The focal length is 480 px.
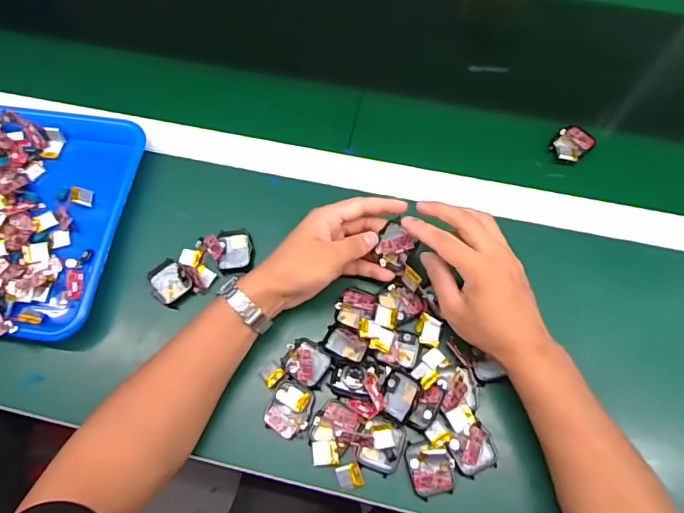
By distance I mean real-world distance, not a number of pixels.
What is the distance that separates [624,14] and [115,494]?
125.6cm

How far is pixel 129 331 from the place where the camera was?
481 mm

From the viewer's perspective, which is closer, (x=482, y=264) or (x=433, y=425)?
(x=482, y=264)

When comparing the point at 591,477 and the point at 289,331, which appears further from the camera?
the point at 289,331

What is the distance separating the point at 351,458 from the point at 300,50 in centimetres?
67.8

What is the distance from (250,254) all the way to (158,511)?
79.1 cm

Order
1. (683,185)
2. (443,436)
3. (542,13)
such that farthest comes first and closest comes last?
(542,13) → (683,185) → (443,436)

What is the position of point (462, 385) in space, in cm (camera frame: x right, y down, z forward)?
(11.0, 11.8, 44.2)

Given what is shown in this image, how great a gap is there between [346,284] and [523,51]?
1012 millimetres

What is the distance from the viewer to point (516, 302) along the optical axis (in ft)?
1.27

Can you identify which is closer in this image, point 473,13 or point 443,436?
point 443,436

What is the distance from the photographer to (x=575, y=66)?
3.790 feet

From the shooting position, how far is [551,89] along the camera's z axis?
1.21 m

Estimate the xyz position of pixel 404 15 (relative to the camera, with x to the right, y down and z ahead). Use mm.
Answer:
(121, -468, 938)

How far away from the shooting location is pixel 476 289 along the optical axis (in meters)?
0.39

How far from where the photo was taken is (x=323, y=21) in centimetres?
83.1

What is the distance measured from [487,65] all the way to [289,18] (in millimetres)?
505

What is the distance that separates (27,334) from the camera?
1.469 feet

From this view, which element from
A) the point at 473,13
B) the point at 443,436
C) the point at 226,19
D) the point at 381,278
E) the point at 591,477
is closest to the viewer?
the point at 591,477

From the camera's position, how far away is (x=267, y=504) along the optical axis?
1.957 feet

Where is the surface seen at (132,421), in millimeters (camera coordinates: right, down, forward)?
(-162, 128, 374)

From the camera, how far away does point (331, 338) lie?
459 mm

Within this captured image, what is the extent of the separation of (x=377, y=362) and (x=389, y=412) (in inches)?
1.84
